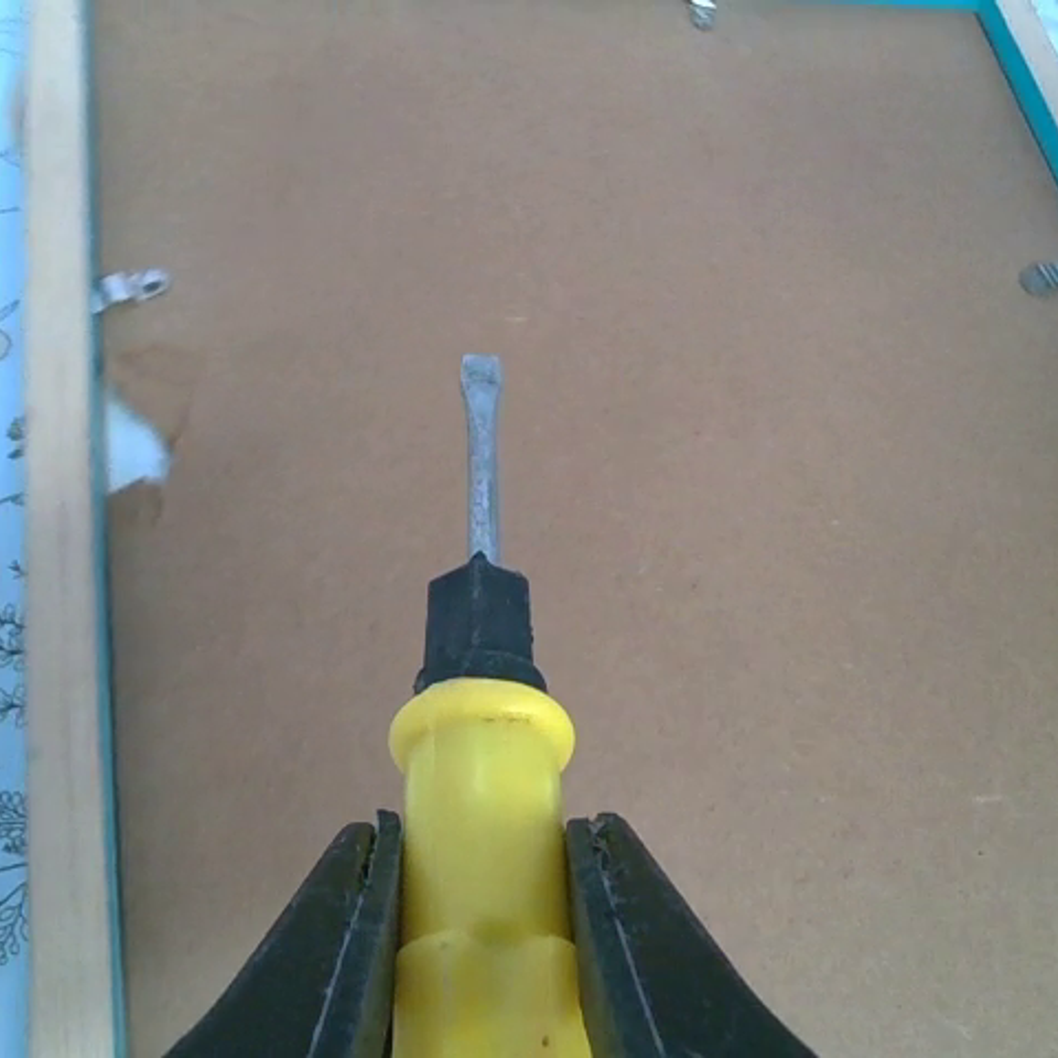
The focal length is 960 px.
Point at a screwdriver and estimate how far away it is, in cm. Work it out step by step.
Location: (483, 739)
Opposite edges: (401, 708), (560, 705)
Size in pixels = sqrt((560 - 401)^2 + (708 - 705)^2) = 159 px
True size ≈ 1.6 cm
Distance = focal length * true size / size in pixels = 960 * 1.6 / 159 = 9.7 cm
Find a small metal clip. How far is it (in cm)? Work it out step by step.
Location: (126, 285)
Opposite edges: (92, 297), (169, 276)
Size in pixels = sqrt((169 - 92)^2 + (297 - 276)^2) = 80 px
True size ≈ 1.9 cm
Distance = focal length * true size / size in pixels = 960 * 1.9 / 80 = 22.8 cm
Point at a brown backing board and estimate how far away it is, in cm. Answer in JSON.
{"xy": [944, 743], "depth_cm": 23.6}
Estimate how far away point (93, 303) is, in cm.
23.2
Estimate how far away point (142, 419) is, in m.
0.22
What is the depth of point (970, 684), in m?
0.24
